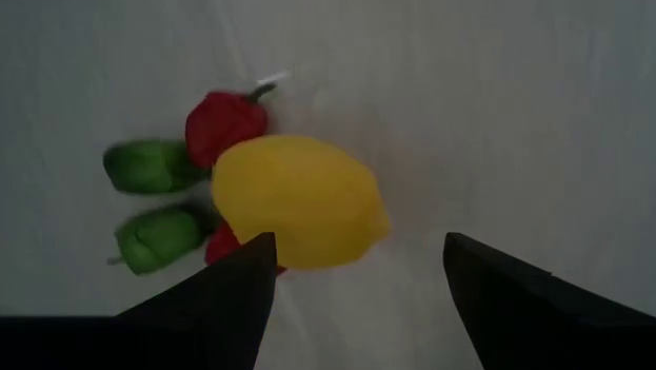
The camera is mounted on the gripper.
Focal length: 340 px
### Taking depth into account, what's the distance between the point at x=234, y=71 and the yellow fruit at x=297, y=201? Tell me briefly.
Straight line: 3.0 in.

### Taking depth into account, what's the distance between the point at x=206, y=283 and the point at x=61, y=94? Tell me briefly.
Straight line: 6.2 in.

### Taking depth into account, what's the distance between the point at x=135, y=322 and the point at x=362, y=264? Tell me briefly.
Straight line: 5.3 in.

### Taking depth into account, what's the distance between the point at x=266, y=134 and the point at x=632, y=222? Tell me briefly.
Straight line: 6.9 in.

